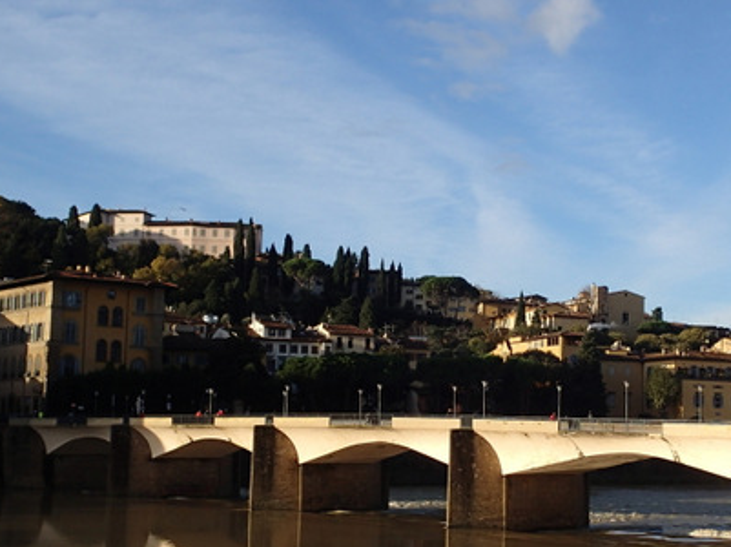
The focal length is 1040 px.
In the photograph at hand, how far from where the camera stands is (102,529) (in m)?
46.3

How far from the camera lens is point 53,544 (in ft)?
134

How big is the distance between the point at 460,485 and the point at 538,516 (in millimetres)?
3689

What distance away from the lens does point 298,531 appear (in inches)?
1818

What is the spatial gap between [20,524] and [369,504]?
1719 cm

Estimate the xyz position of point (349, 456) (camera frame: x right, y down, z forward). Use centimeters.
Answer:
(-79, 924, 5199)

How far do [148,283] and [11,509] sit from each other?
95.8ft

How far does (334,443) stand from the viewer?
50200mm

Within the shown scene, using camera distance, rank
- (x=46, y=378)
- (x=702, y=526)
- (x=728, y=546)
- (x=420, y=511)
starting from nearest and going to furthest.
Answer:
(x=728, y=546) < (x=702, y=526) < (x=420, y=511) < (x=46, y=378)

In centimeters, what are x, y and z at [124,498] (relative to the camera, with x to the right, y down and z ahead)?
(-1396, 1325, 6166)

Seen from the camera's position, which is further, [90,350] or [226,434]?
[90,350]

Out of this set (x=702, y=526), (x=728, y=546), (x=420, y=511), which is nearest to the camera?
(x=728, y=546)

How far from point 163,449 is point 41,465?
1088 centimetres

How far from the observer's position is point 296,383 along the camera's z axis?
79.6m

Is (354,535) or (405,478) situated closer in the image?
(354,535)

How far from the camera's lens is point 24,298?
8123 centimetres

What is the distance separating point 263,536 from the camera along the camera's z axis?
44334mm

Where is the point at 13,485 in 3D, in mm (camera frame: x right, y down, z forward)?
(-21984, 13486, 67139)

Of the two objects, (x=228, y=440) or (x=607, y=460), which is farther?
(x=228, y=440)

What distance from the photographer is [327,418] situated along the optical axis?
50944 mm

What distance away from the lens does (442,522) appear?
48.6 metres

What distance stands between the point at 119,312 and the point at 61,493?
57.5 ft

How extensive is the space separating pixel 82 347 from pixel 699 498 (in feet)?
148
